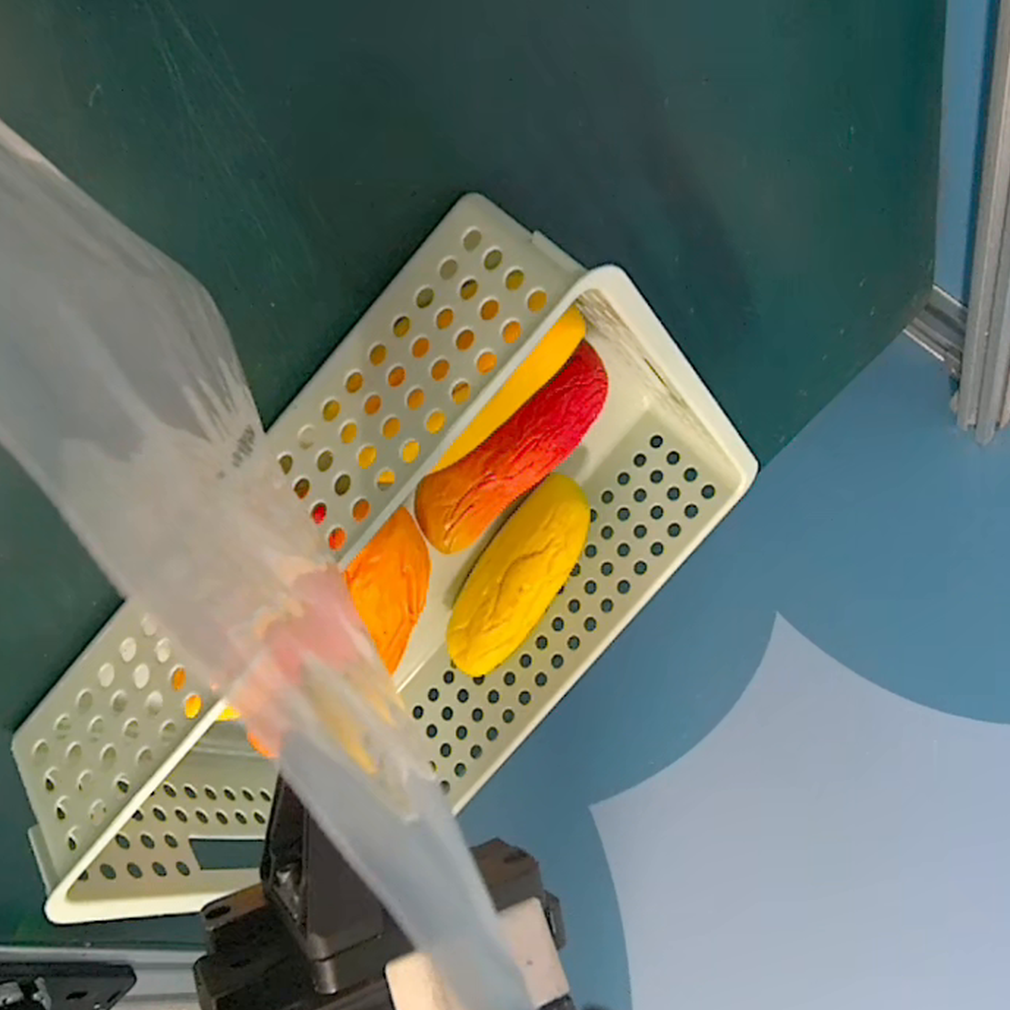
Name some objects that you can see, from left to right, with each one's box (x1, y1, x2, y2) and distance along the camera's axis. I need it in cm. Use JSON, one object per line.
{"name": "white perforated plastic basket", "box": [13, 195, 756, 922], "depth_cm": 45.7}
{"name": "orange toy vegetable", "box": [344, 510, 431, 671], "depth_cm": 44.4}
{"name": "orange toy vegetable", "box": [412, 344, 608, 553], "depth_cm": 46.6}
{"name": "yellow toy vegetable", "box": [447, 475, 592, 677], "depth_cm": 55.0}

